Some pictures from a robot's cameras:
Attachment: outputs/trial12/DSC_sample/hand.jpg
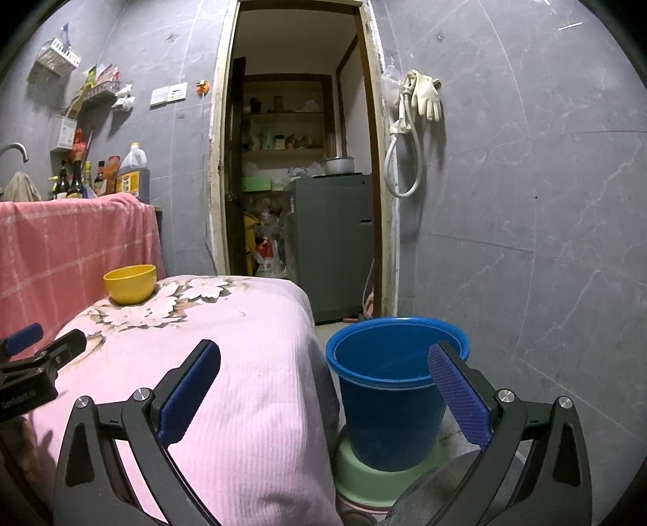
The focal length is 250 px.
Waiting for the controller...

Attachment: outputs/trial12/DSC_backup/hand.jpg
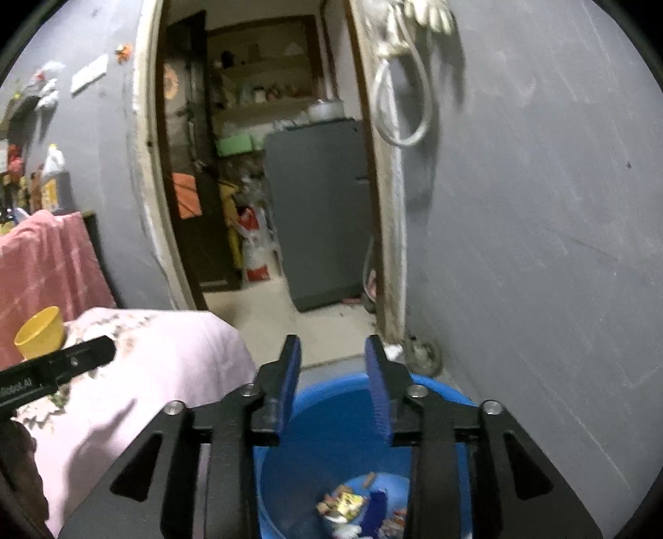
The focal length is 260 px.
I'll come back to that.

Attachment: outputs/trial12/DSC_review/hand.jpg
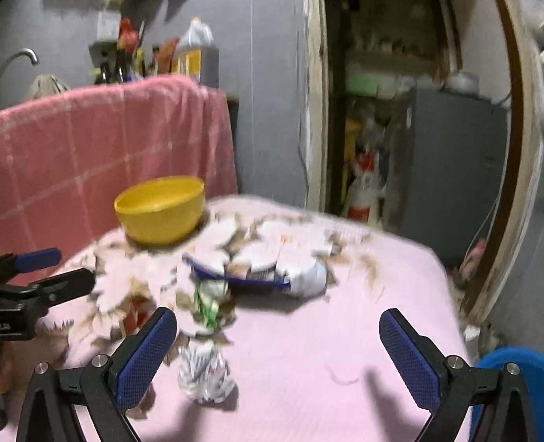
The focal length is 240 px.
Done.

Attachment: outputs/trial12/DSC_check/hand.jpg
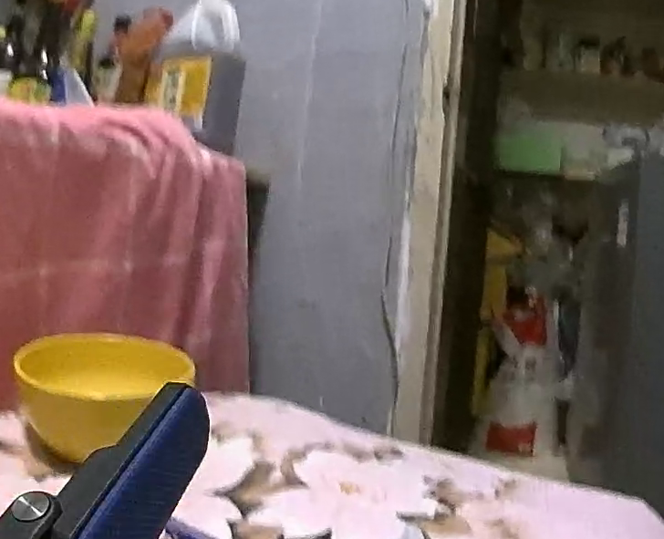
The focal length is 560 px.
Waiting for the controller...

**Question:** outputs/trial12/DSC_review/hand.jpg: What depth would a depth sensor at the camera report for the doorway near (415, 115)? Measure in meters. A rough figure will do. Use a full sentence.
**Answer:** From the lens, the doorway near (415, 115) is about 0.79 metres away.

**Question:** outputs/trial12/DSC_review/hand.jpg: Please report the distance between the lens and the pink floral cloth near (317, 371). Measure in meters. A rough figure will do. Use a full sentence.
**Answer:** The distance from the camera to the pink floral cloth near (317, 371) is 0.14 metres.

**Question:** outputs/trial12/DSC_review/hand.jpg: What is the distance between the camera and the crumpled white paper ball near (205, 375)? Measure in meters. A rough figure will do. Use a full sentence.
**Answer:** The estimated depth of the crumpled white paper ball near (205, 375) from the camera is 0.12 metres.

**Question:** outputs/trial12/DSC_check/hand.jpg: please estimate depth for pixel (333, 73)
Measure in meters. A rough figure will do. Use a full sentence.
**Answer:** The estimated depth of pixel (333, 73) from the camera is 0.77 metres.

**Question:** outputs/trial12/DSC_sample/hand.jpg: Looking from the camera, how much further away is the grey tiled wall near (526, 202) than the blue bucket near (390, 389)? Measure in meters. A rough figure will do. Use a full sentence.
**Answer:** Along the optical axis, the grey tiled wall near (526, 202) is offset behind the blue bucket near (390, 389) by 0.16 metres.

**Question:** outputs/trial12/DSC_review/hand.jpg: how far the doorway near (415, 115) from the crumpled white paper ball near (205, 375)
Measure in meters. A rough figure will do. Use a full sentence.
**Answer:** The segment joining the doorway near (415, 115) and the crumpled white paper ball near (205, 375) has a length of 1.05 metres.

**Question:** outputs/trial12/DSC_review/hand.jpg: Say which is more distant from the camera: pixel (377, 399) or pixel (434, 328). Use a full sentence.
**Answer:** Seen from the camera, of pixel (377, 399) and pixel (434, 328) the further one is pixel (434, 328).

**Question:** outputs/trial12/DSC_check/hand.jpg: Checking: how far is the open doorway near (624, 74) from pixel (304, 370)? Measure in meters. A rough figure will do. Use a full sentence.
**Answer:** The real-world distance between the open doorway near (624, 74) and pixel (304, 370) is approximately 1.67 metres.

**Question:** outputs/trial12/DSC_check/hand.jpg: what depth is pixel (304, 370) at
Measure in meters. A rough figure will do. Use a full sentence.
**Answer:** The depth of pixel (304, 370) is 0.81 metres.

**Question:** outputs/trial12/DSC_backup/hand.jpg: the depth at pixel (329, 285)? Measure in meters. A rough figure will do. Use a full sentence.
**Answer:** The depth of pixel (329, 285) is 1.23 metres.

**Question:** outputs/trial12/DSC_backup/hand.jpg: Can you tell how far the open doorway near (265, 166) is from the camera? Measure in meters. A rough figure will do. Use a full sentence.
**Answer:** The distance between the lens and the open doorway near (265, 166) is 0.97 metres.

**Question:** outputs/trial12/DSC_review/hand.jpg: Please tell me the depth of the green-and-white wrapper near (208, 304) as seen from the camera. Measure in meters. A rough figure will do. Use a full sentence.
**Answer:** The depth of the green-and-white wrapper near (208, 304) is 0.19 metres.

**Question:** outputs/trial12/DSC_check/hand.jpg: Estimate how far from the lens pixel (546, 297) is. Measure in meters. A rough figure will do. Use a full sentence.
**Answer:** Pixel (546, 297) is at a depth of 1.56 metres.

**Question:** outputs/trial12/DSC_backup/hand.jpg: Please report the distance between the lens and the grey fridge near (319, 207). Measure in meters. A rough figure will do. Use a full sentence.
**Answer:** The grey fridge near (319, 207) appears at a camera distance of 1.06 metres.

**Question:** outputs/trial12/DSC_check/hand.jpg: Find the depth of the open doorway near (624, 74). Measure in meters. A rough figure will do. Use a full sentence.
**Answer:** Judging by eye, the open doorway near (624, 74) is 1.75 metres from the camera.

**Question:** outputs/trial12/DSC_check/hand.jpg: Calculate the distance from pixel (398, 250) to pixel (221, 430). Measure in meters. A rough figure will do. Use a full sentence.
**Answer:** The distance from pixel (398, 250) to pixel (221, 430) is 0.42 metres.

